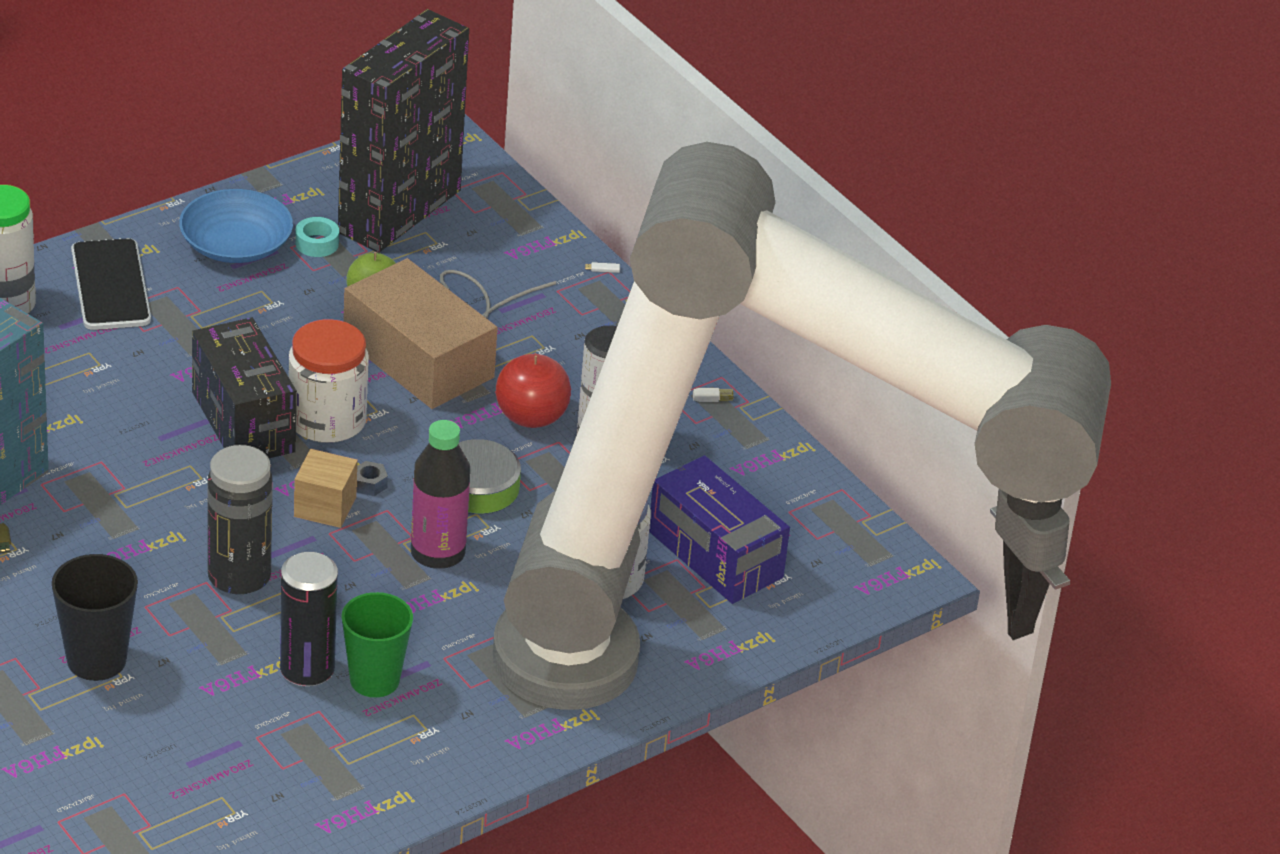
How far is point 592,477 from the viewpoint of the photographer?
11.424ft

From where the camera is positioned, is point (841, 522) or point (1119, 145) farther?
point (1119, 145)

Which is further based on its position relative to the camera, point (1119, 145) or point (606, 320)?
point (1119, 145)

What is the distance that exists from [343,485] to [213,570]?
16.5 centimetres

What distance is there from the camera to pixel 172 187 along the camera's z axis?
17.489ft

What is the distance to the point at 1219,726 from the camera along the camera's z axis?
4.649 meters

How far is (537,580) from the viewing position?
354.8 cm

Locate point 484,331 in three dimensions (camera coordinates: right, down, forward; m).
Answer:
(-0.163, -0.100, 3.960)

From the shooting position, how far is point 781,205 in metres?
4.046

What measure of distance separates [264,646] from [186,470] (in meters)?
0.272

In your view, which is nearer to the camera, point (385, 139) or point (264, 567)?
point (264, 567)

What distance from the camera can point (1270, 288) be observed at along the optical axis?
210.24 inches

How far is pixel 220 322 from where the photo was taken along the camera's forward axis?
4.051 meters

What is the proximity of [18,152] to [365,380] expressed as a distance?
163.3cm

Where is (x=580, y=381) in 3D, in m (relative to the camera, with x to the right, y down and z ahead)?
(-0.063, -0.048, 4.020)

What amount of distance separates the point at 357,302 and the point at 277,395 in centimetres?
19.7

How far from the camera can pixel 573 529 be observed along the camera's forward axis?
3527mm
